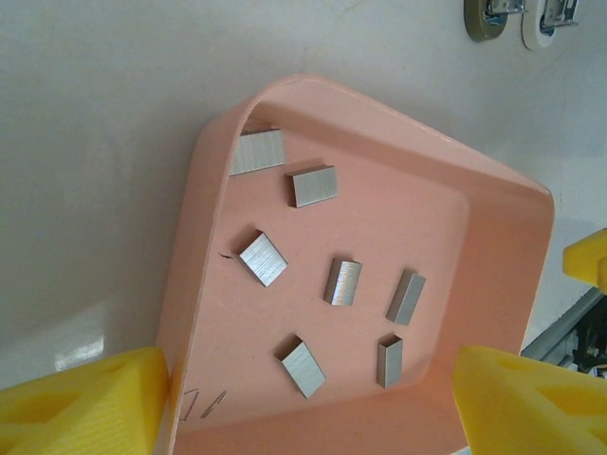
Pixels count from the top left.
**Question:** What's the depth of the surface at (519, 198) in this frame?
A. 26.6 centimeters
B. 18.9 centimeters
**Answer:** B

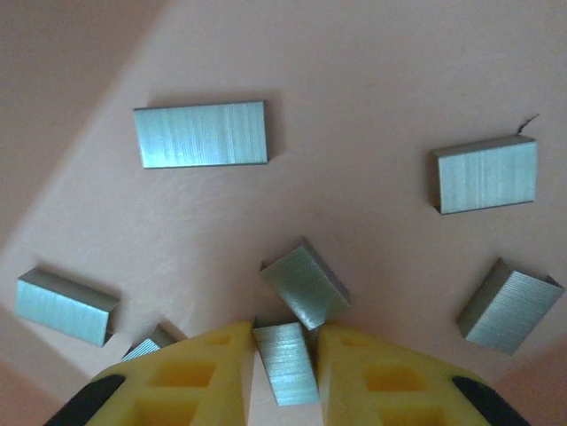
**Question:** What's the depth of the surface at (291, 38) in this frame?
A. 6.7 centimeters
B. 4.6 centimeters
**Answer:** A

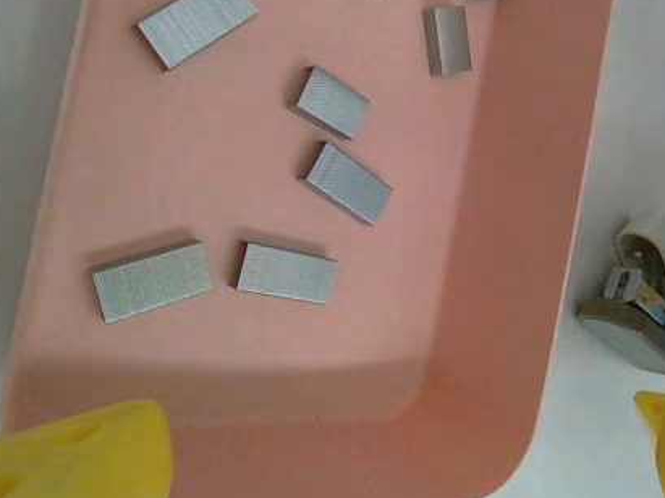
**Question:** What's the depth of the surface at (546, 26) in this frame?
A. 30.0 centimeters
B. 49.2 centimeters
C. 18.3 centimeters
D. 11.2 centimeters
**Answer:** C

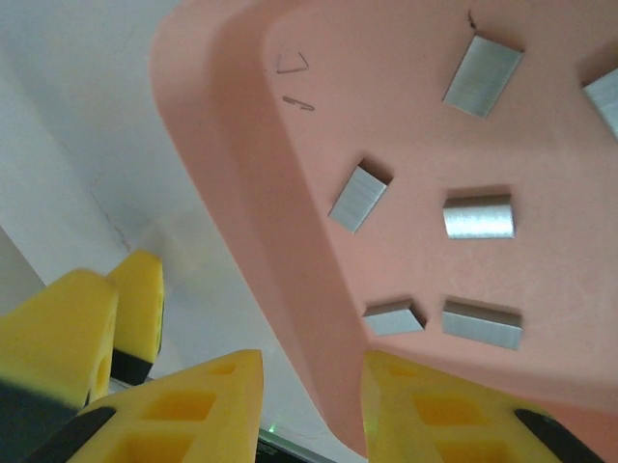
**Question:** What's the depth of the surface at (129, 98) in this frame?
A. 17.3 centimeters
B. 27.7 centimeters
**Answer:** A

